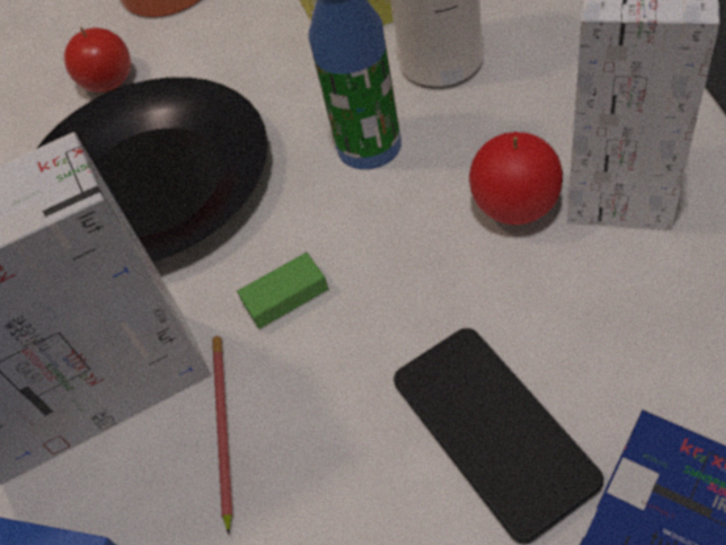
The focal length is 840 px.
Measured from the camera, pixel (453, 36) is 68.7 centimetres away.
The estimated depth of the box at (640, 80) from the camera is 50.5 centimetres.
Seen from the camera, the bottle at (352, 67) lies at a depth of 60.4 centimetres.
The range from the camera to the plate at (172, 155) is 73.1 centimetres.
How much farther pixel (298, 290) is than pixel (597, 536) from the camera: 15.2 centimetres.
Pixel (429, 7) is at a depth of 66.2 centimetres.
